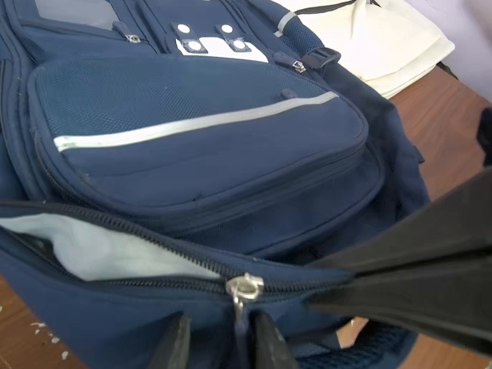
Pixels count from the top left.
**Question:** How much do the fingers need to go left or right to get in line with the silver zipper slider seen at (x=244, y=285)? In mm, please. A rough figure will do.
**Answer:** right by 10

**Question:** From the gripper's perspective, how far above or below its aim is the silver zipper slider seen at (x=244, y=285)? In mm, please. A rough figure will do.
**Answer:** up by 17

